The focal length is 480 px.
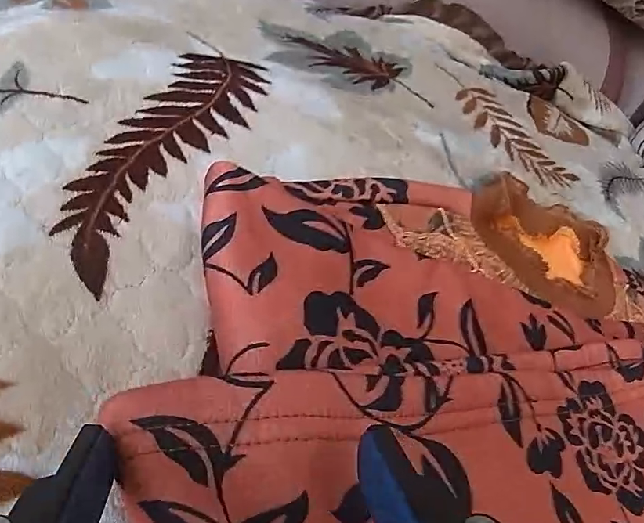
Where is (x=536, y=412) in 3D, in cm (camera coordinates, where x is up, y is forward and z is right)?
(-5.9, 17.8, 9.1)

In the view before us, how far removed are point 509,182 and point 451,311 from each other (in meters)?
0.141

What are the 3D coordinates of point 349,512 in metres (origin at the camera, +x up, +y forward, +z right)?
(-0.068, 0.120, 0.010)

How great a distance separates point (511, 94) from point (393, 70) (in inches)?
8.12

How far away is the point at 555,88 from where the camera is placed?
0.574m

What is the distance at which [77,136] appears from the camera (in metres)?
0.205

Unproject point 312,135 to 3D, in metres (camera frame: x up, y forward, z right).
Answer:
(0.076, 0.282, -0.004)

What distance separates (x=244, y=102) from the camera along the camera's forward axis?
27.7 centimetres

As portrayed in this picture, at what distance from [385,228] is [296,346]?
0.293ft

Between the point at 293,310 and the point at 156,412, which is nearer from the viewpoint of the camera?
the point at 156,412

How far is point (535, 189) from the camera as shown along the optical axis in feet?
1.248

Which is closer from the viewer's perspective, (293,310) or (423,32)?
(293,310)

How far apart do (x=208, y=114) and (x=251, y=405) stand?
18.1 cm

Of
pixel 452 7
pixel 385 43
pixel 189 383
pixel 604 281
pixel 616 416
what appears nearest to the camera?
pixel 189 383

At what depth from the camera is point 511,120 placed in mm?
466

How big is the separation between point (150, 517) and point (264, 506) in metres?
0.030

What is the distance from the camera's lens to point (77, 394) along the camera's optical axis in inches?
5.27

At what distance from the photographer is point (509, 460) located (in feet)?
0.512

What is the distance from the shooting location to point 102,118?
0.220 metres

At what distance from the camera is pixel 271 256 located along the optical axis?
0.585ft

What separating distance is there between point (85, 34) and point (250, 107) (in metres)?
0.121

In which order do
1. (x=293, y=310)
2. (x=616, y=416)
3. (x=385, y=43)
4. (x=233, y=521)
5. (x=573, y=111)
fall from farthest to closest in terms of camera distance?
(x=573, y=111), (x=385, y=43), (x=616, y=416), (x=293, y=310), (x=233, y=521)

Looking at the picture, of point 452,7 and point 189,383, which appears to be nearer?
point 189,383
